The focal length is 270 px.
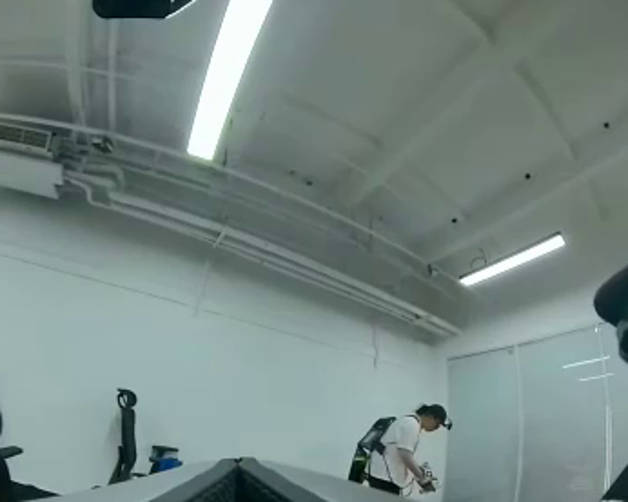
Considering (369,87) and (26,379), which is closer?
(26,379)

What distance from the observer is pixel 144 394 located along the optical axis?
6.245 ft

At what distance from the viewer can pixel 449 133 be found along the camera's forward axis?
9.377 ft

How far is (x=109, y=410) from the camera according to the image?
1.649m

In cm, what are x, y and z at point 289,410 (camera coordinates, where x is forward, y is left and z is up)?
(264.5, 20.3, -171.3)

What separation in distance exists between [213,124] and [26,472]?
3.136m

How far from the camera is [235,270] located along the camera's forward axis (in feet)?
10.134

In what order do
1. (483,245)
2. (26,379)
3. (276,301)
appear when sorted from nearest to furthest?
(26,379)
(276,301)
(483,245)

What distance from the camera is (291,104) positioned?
8.599ft

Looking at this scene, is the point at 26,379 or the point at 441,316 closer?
the point at 26,379

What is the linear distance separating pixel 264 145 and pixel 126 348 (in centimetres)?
253.8

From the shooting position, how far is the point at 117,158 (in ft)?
7.275

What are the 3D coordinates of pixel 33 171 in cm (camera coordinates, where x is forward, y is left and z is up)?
(175.3, 245.9, 93.9)

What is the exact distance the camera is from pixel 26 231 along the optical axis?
75.02 inches

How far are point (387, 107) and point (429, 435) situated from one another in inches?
164.51

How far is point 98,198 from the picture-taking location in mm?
2160

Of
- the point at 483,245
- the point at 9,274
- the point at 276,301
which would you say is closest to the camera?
the point at 9,274

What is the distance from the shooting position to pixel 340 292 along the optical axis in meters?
3.362

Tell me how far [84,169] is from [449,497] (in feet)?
20.028

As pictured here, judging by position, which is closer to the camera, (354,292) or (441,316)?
(354,292)

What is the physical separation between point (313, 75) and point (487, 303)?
156.40 inches

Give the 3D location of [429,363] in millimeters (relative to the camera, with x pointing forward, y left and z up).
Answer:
(4391, -2018, -1780)

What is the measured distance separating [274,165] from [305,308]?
1754 millimetres
